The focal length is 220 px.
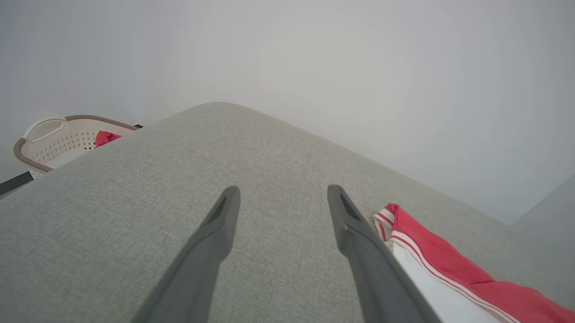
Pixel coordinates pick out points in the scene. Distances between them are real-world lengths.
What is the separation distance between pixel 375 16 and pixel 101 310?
0.635 meters

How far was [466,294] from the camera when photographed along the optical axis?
0.214 m

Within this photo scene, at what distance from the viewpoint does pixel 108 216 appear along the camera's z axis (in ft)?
0.644

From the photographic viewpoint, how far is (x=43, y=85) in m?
0.475

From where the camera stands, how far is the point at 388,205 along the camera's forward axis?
0.973 feet

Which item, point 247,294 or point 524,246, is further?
point 524,246

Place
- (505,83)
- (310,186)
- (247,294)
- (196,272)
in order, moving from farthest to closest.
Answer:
(505,83)
(310,186)
(247,294)
(196,272)

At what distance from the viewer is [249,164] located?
306 mm

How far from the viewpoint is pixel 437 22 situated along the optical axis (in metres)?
0.461

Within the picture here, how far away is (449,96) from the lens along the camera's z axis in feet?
1.766

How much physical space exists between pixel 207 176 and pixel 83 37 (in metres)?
0.570

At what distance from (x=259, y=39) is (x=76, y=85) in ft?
1.629

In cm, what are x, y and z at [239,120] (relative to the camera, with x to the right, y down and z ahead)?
(-8.8, -6.6, 41.8)

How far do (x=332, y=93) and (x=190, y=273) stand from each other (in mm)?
595

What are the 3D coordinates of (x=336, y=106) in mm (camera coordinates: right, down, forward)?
(140, -136, 618)

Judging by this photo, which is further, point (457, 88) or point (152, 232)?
point (457, 88)

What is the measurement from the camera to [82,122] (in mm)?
618

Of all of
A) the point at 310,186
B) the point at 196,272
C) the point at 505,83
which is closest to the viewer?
the point at 196,272

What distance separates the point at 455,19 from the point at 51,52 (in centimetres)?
88.5

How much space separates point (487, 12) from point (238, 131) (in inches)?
21.87

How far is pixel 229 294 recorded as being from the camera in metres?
0.178

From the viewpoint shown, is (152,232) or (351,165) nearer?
(152,232)

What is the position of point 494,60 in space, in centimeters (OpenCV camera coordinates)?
(46.9, -21.3, 47.2)
